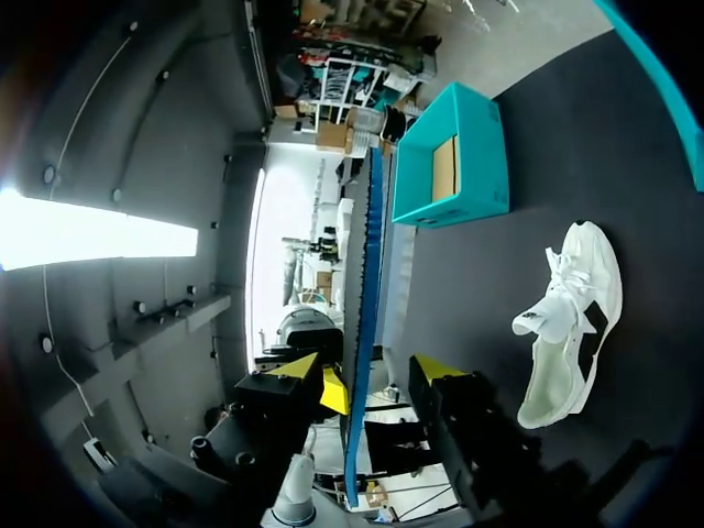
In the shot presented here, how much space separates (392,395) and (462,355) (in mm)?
1725

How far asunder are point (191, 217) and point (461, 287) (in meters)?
4.144

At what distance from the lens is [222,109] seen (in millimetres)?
2868

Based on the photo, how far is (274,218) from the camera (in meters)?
4.255

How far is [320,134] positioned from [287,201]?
2192 millimetres

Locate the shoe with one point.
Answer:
[567,323]

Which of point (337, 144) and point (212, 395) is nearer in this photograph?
point (337, 144)

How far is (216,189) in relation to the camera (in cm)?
366.6

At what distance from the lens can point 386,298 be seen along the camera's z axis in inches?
46.46

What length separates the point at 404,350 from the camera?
0.890 m

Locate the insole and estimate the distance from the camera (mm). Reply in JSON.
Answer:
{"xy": [444, 169], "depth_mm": 662}

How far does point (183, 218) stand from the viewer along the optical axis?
107.99 inches

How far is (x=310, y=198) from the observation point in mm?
4263

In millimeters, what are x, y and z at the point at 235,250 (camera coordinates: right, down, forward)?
(-2693, -427, 4198)

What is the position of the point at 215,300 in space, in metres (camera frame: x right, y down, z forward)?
(-2.868, 0.562, 3.662)

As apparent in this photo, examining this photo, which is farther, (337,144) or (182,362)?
(182,362)

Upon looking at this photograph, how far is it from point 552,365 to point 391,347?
85.6cm

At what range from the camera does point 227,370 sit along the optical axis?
4.236 meters

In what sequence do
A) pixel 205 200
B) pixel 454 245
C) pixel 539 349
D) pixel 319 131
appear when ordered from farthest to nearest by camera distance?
pixel 205 200 > pixel 319 131 > pixel 454 245 > pixel 539 349
